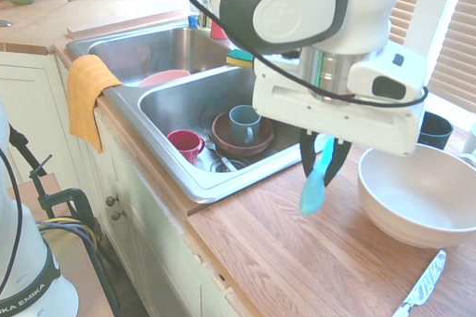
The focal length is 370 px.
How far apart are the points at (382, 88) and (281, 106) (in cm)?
12.9
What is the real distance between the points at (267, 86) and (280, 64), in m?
0.03
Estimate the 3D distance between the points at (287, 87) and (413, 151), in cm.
15.4
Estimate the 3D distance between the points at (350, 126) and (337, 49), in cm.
10.9
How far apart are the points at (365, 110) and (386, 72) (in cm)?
5.7
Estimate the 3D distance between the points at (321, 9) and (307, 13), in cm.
1.2
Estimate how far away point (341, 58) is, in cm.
35.5
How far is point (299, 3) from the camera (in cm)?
29.7
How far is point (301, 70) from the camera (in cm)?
40.0
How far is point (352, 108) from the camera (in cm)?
41.1
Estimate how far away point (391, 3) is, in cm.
32.8
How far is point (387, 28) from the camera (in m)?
0.35
